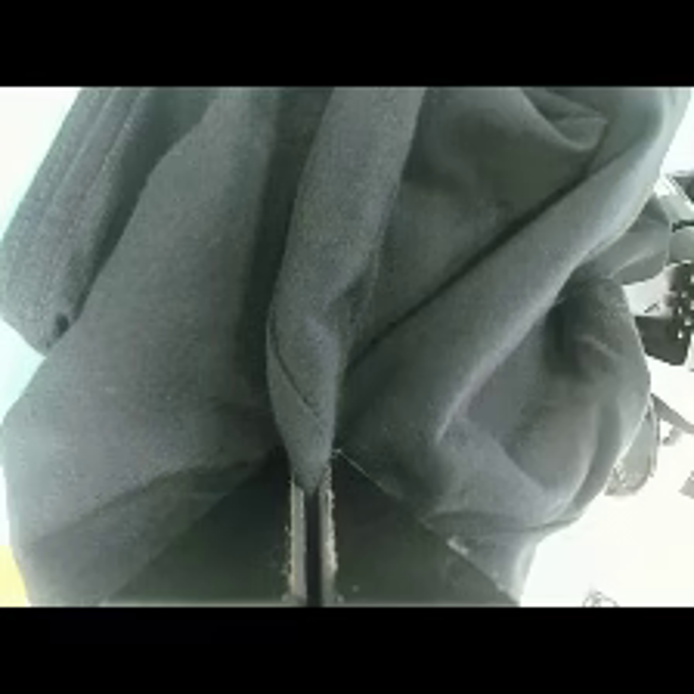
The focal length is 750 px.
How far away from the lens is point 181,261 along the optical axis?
0.372 feet

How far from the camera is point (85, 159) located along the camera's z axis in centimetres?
11.3

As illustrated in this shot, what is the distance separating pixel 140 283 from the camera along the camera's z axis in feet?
0.37

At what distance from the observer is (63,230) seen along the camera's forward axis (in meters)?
0.11

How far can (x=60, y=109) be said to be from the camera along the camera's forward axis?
0.486 feet

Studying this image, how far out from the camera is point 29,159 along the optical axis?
0.15 metres

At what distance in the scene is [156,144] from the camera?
0.380 feet
